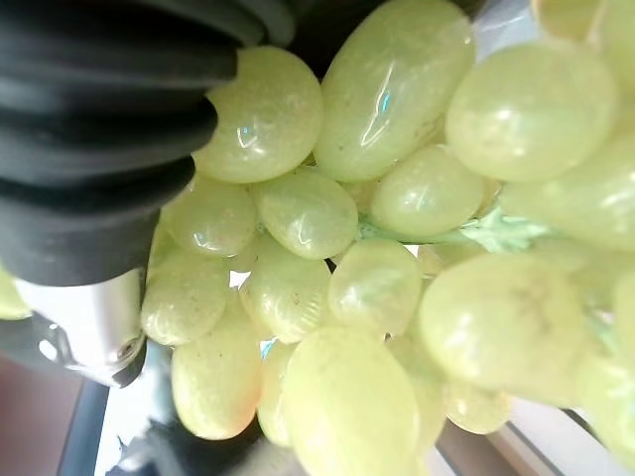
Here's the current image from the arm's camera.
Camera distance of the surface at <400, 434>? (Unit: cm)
7.3 centimetres
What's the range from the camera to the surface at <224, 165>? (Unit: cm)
7.5 centimetres
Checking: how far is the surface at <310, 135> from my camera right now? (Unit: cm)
7.5 centimetres
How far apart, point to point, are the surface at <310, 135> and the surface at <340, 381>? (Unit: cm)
5.9 centimetres
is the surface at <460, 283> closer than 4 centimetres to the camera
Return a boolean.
false
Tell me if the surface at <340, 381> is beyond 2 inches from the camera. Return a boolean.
true
